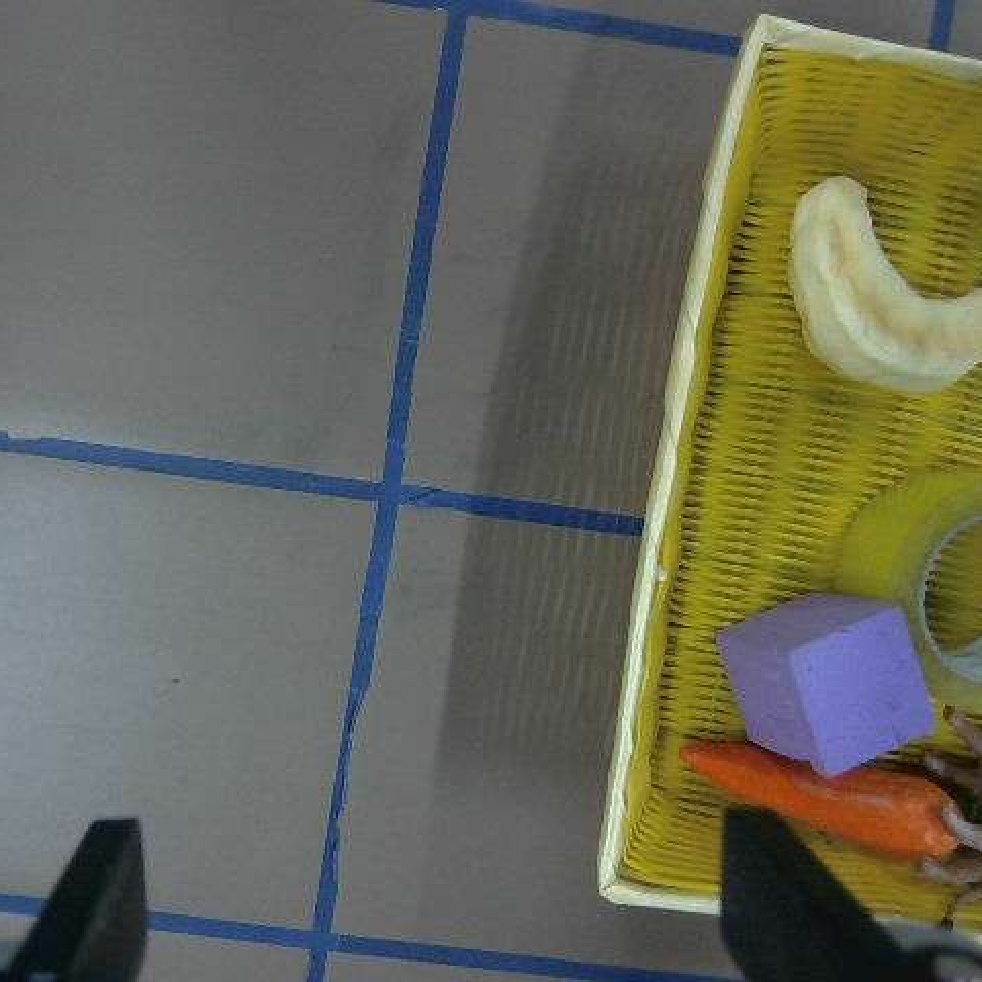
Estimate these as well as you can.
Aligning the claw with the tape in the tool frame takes 23.2 cm to the right and 0.7 cm up.
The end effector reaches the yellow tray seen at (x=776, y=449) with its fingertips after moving 19.3 cm to the right, 4.8 cm up and 31.8 cm forward.
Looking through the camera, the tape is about 43.3 cm away.
